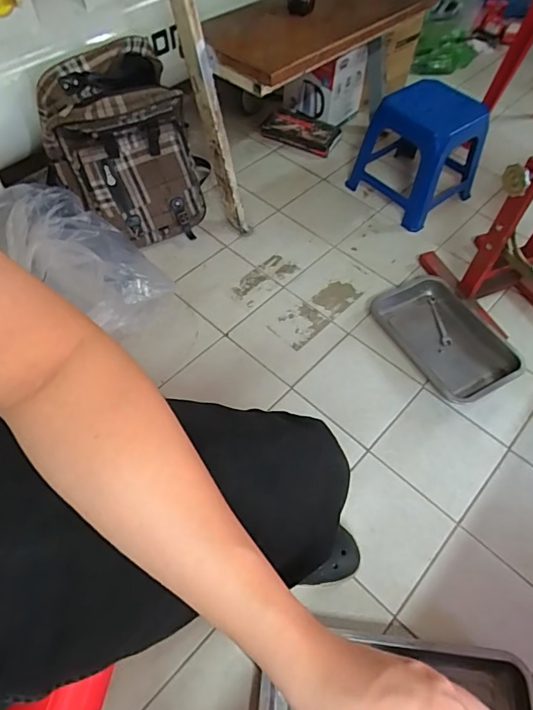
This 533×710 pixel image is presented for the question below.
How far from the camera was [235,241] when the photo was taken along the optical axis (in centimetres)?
116.7

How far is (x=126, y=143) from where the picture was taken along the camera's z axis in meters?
1.021

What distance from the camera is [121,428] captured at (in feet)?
0.881

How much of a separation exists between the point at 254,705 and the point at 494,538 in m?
0.465

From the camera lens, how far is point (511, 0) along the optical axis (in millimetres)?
1557

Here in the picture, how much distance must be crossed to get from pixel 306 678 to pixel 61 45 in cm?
115.1

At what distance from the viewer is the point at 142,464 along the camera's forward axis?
26.5 cm

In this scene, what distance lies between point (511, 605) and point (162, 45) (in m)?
1.339

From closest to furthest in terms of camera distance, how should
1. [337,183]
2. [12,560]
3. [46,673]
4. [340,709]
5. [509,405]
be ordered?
[340,709] < [12,560] < [46,673] < [509,405] < [337,183]

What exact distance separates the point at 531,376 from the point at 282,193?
30.05 inches

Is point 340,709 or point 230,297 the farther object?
point 230,297

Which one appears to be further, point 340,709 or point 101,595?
point 101,595

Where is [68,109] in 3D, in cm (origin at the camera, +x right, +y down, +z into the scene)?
(-37.0, -45.8, 86.5)

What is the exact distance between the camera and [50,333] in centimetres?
25.4

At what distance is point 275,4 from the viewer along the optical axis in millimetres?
1019

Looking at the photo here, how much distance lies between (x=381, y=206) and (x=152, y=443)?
1.122 m

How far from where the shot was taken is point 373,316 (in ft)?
3.415

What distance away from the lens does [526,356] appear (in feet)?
3.210

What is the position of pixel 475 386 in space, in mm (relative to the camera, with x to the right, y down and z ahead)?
(423, 65, 940)

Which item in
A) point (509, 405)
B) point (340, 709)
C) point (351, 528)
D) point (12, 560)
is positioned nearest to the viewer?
point (340, 709)

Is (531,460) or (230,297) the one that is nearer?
(531,460)

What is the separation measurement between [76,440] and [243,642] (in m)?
0.147

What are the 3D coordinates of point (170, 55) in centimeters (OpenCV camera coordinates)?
(-23.0, -71.9, 111.2)
